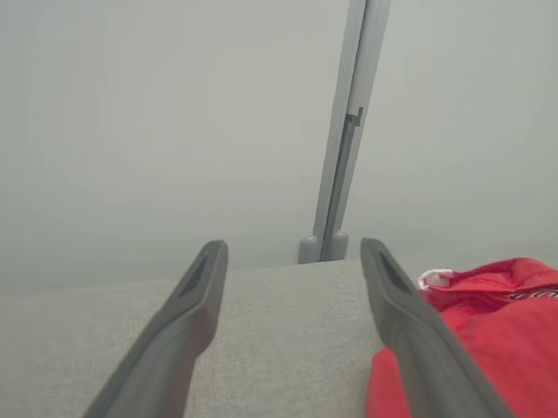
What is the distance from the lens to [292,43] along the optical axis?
514mm

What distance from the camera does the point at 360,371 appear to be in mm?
242

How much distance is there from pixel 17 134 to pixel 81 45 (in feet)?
0.476

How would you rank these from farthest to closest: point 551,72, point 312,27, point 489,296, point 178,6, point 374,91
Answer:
point 551,72 > point 374,91 > point 312,27 > point 178,6 > point 489,296

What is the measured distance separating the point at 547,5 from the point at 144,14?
2.283 ft

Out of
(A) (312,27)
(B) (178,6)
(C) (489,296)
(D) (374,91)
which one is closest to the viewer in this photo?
(C) (489,296)

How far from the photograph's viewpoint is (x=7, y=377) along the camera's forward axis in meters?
0.225

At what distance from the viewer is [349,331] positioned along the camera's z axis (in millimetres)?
280

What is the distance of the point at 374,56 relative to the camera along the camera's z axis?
1.851ft

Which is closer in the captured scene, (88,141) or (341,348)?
(341,348)

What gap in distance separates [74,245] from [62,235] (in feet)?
0.075

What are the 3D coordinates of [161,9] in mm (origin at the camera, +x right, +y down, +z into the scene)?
(-150, -255, 448)

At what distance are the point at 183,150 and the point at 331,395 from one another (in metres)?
0.421

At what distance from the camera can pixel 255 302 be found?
1.024 ft

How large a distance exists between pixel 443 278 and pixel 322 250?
0.471 meters

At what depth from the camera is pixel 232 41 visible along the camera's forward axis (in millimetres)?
489

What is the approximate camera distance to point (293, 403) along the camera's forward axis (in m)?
0.214

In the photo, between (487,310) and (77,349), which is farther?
(77,349)

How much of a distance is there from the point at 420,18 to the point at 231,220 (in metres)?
0.470

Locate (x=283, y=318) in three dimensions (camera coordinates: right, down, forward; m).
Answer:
(0.004, 0.097, 0.293)

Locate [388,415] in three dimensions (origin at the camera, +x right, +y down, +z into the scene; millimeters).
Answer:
(62, 118, 180)

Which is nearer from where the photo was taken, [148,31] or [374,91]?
[148,31]

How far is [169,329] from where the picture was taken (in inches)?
2.88
